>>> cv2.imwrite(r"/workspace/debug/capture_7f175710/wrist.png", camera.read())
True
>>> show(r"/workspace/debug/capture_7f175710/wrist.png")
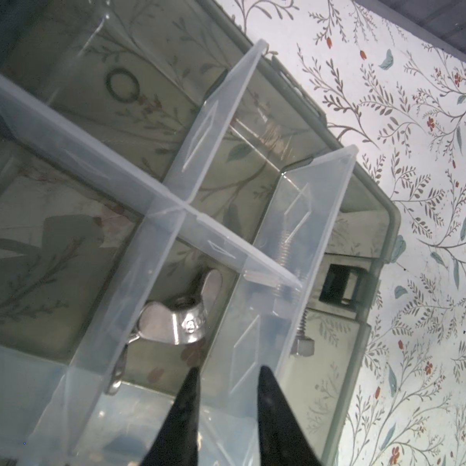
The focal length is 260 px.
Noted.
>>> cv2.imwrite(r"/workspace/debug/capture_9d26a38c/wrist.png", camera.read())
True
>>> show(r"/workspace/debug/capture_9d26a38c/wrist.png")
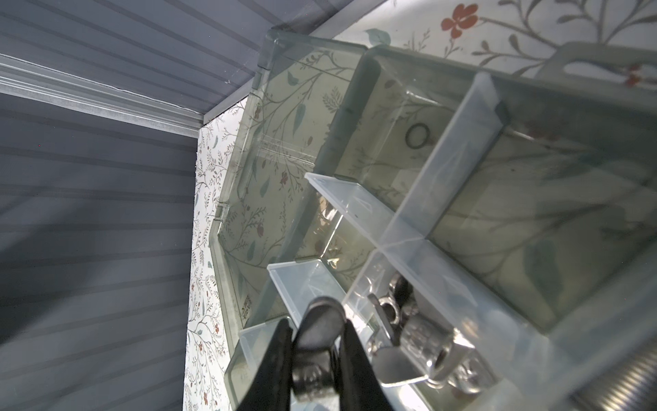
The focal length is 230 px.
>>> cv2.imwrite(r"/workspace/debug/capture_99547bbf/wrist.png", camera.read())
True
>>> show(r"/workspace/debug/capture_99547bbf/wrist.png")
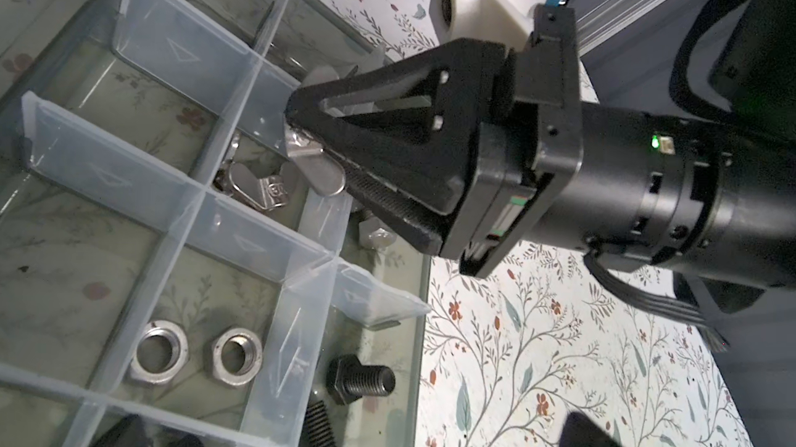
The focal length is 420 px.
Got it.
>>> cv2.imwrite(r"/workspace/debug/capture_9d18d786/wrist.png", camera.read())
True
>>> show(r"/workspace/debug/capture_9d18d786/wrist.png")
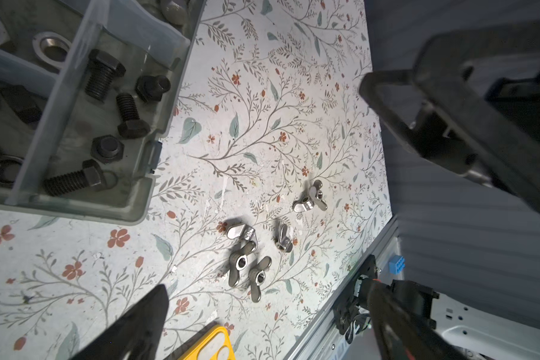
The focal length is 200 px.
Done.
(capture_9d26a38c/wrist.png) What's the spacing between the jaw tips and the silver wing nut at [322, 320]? 1.7 centimeters
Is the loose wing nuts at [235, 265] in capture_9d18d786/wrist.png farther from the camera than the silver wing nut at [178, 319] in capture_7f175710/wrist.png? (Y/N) Y
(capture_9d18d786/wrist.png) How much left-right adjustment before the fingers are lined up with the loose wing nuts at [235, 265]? Left: 3.9 centimeters
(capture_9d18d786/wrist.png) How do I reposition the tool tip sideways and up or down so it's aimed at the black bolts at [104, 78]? Left: 13.3 centimeters, then up: 8.3 centimeters
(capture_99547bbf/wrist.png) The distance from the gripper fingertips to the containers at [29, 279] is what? 14.9 centimeters
